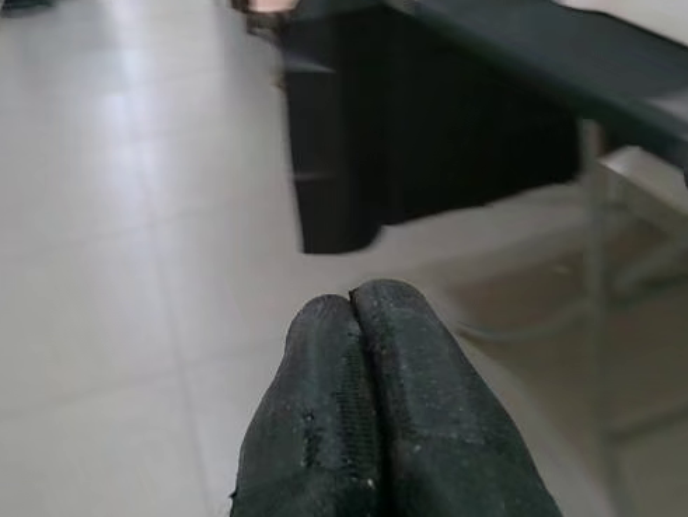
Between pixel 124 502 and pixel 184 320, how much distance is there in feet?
1.233

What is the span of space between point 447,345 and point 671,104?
0.336 metres

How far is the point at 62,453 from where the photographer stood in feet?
2.976

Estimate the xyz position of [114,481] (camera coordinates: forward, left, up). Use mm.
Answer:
(867, 360, -350)

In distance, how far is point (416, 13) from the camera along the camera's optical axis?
51.7 cm

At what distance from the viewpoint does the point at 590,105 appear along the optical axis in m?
0.356

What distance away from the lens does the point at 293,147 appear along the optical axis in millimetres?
873

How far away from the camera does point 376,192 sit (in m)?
0.924

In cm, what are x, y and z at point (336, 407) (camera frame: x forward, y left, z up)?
(6.5, 0.1, -1.7)

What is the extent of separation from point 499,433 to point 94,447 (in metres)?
0.995

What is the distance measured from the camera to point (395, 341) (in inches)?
2.94

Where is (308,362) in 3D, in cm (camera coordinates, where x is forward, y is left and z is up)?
(7.3, 0.4, -1.4)

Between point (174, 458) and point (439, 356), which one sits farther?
point (174, 458)

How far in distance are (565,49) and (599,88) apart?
0.210 ft

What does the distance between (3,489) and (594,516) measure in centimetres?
88.7

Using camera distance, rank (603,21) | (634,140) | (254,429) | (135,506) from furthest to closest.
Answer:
(135,506) → (603,21) → (634,140) → (254,429)

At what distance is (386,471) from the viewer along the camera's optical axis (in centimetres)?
6.2

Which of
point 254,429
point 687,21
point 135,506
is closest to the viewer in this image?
point 254,429

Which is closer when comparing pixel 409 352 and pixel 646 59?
pixel 409 352

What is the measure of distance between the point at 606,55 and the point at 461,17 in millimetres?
128

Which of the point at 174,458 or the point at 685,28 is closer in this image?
the point at 685,28

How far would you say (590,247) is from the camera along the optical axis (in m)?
0.667

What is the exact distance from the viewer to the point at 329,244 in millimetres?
989
